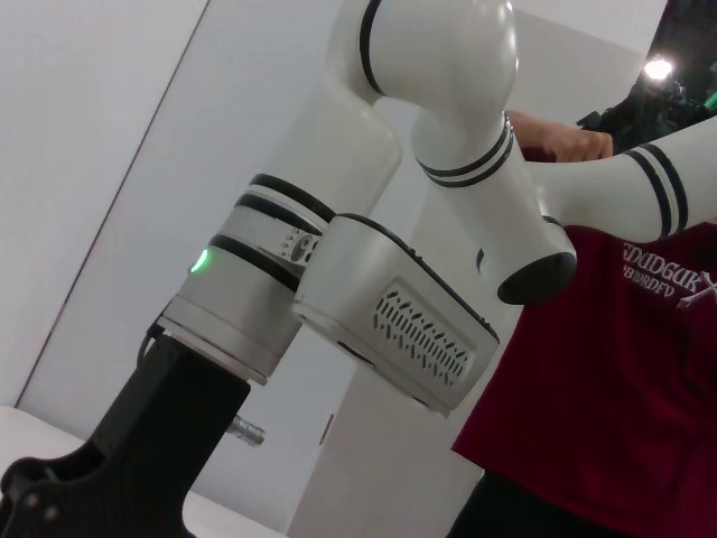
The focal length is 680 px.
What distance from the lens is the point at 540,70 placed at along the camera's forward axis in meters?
2.029

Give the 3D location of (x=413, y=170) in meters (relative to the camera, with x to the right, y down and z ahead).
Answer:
(0.088, -0.142, 0.959)

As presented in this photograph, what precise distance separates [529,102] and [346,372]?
4.471 feet

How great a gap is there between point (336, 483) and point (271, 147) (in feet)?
3.902

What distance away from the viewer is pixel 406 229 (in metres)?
0.957

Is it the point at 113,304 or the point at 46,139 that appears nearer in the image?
the point at 46,139

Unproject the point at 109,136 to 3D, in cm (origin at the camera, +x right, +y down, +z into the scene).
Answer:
(-30.7, -17.3, 87.4)

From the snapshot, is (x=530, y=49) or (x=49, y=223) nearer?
(x=49, y=223)

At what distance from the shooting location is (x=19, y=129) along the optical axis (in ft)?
2.349

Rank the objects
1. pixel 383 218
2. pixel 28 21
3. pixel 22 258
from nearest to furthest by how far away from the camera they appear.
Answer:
pixel 28 21
pixel 22 258
pixel 383 218

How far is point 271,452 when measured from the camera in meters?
0.911

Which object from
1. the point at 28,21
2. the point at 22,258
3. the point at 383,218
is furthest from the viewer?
the point at 383,218

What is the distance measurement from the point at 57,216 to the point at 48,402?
0.836 ft

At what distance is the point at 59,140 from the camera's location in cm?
78.5

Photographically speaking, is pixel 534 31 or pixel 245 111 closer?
pixel 245 111

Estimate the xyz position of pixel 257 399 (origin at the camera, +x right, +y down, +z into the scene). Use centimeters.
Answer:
(-12.6, 17.2, 91.8)

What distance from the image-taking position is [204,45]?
970 millimetres

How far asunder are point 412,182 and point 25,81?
495 millimetres

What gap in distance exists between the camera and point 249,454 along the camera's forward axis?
35.78 inches

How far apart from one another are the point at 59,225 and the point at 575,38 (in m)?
1.694

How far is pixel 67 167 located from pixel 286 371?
374 mm

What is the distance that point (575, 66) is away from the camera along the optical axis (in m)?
2.026

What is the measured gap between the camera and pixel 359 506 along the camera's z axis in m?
1.863
